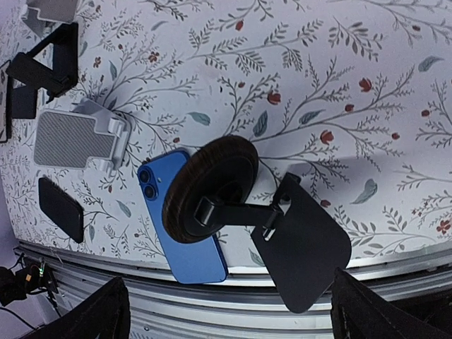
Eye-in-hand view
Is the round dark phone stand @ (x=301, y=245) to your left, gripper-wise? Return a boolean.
False
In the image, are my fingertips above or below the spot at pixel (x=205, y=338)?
The fingertips appear above the spot at pixel (x=205, y=338) in the image.
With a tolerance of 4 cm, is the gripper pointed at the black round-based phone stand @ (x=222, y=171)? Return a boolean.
True
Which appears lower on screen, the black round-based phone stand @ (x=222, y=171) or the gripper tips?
In the picture, the gripper tips appear lower than the black round-based phone stand @ (x=222, y=171).
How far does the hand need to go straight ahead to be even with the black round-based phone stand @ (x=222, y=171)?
Only counting the approach direction, the black round-based phone stand @ (x=222, y=171) is forward of the fingertip plane by 7.7 cm.
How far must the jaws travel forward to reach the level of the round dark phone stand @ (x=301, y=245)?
The approach depth from the fingertips to the round dark phone stand @ (x=301, y=245) is about 5.6 cm.
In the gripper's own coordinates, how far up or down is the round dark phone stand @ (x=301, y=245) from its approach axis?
In the gripper's frame, the vertical correction needed to align with the round dark phone stand @ (x=301, y=245) is 2.8 cm down.
